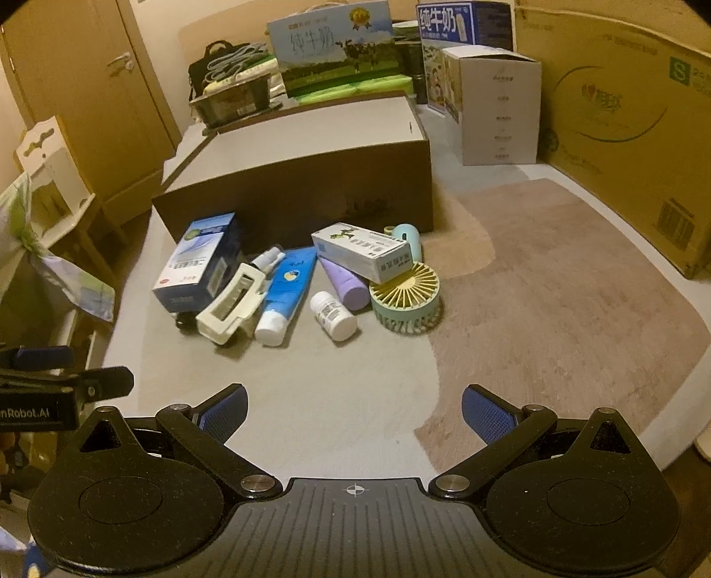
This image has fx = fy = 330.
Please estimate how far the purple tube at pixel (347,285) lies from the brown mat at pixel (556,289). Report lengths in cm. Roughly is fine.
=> About 21 cm
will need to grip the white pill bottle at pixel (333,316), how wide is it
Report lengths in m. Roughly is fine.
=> About 0.03 m
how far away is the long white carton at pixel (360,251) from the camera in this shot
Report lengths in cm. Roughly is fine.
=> About 29 cm
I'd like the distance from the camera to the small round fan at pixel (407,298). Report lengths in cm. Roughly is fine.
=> About 29 cm
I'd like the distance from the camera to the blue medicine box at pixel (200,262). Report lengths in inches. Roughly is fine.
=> About 12 in
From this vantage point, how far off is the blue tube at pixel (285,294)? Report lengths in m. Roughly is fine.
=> About 0.34 m
